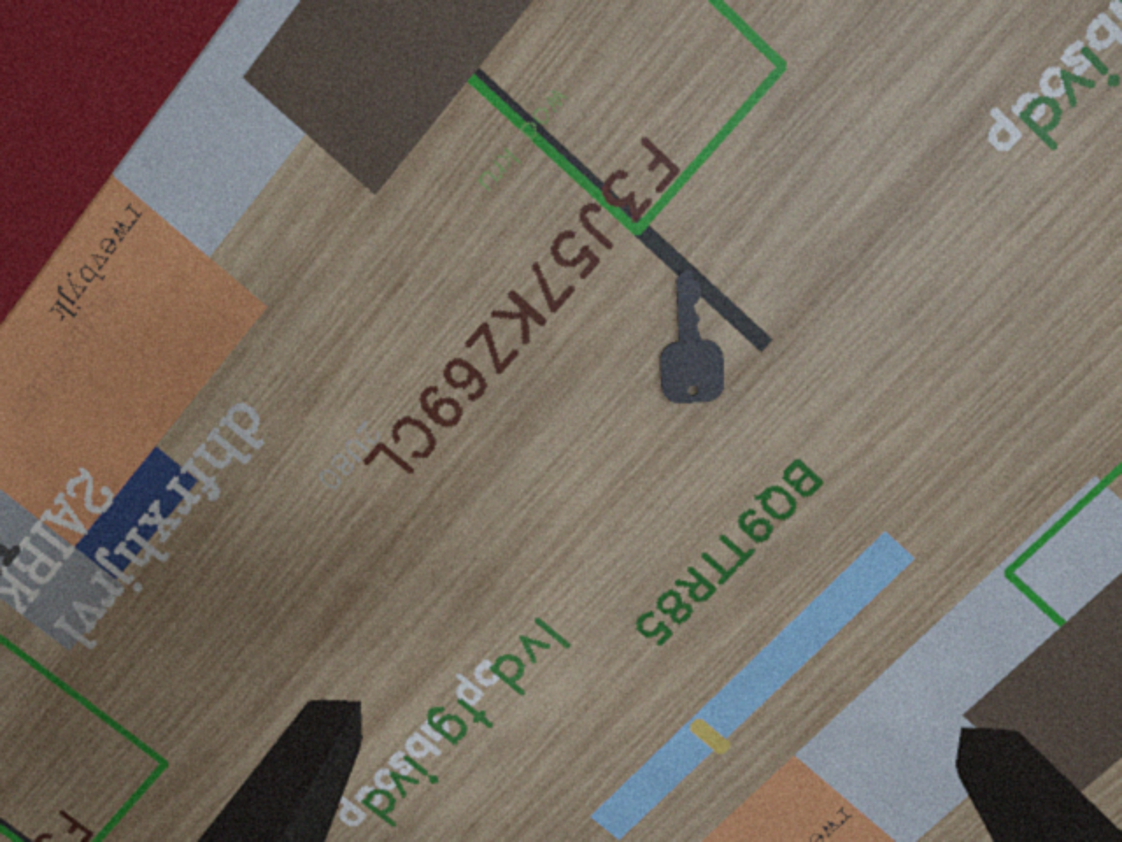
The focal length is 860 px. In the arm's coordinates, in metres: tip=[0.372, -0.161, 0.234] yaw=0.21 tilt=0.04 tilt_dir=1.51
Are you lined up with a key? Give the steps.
Key: at (691, 353)
Going straight down, the gripper lands at: (611, 415)
Error right in the image ≈ 0.028 m
Error up in the image ≈ 0.025 m
Image right, in the arm's axes = (cos(yaw), sin(yaw)) = (cos(0.21), sin(0.21)) = (0.978, 0.208)
Image up, in the arm's axes = (-sin(yaw), cos(yaw)) = (-0.208, 0.978)
Move = error right · image right + error up · image up = 0.028 · (0.978, 0.208) + 0.025 · (-0.208, 0.978) = (0.022, 0.030) m
New position = tip + move = (0.372, -0.161) + (0.022, 0.030) = (0.394, -0.131) m
Distance to move = √(0.022² + 0.030²) = 0.037 m
Lined up (within 0.02 m)? 0.037 ≥ 0.02, so no
